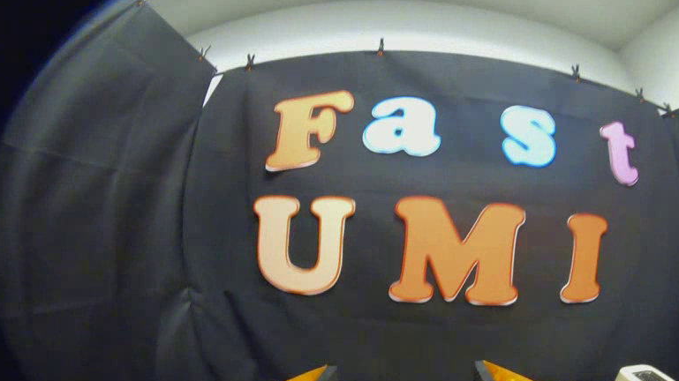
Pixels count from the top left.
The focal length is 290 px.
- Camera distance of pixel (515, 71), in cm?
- Roughly 74 cm from the viewpoint.
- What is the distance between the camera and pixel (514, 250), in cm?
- Depth: 63 cm.
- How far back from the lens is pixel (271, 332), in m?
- Maybe 0.77 m.
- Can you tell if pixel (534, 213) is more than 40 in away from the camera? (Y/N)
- N
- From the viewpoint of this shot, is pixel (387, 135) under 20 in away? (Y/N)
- N
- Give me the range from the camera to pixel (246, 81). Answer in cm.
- Close to 100 cm.
